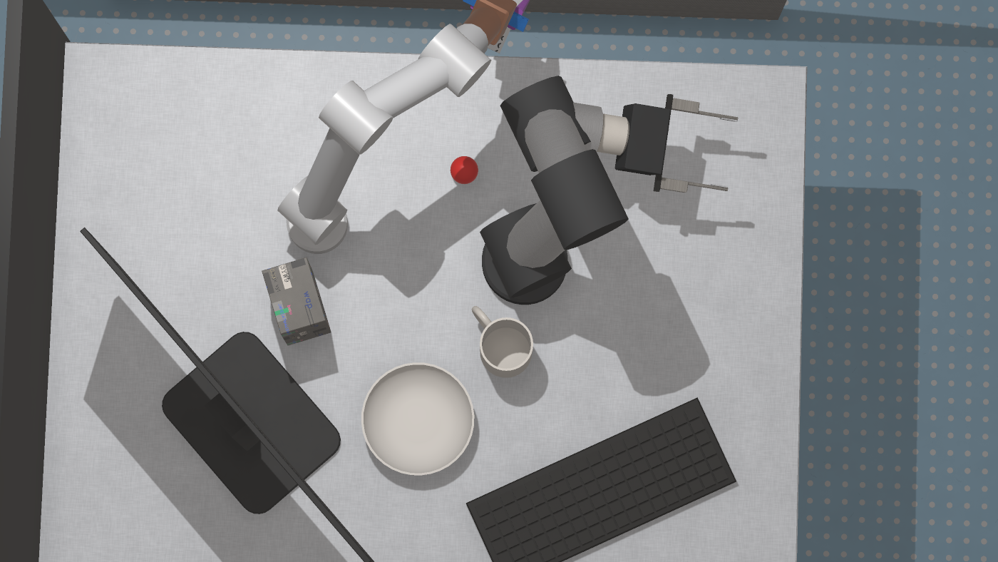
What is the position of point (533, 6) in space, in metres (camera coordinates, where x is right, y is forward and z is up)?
(0.056, 5.006, 0.444)

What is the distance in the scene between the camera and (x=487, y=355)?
172.03 inches

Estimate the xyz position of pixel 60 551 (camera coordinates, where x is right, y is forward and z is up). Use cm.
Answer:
(-61.3, 433.7, -37.9)

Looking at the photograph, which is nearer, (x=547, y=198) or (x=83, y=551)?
(x=547, y=198)

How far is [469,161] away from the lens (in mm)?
4372

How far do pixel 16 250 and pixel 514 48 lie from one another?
1246 millimetres

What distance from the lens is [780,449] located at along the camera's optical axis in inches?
171.60

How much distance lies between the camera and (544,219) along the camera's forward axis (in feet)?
13.295

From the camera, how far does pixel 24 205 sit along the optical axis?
410.0 centimetres

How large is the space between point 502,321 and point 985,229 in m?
1.070

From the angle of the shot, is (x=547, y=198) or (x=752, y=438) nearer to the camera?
(x=547, y=198)

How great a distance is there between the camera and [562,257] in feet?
13.898

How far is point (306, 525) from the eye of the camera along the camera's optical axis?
4.343 m

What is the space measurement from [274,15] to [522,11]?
0.954m

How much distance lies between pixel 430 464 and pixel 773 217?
60.1cm

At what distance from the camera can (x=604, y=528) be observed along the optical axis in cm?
432.7
